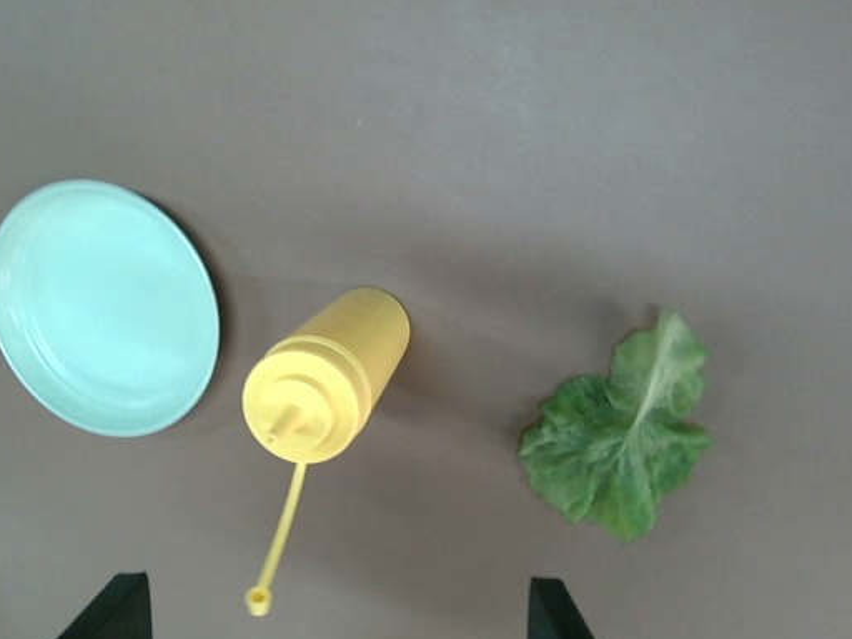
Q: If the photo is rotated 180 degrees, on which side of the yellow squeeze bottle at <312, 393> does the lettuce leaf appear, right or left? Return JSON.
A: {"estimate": "left"}
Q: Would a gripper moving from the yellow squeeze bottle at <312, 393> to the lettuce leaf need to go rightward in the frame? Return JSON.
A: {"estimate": "yes"}
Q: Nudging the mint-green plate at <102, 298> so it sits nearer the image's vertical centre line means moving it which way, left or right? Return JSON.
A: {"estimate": "right"}
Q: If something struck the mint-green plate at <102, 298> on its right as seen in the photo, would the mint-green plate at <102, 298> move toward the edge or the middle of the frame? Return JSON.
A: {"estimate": "the edge"}
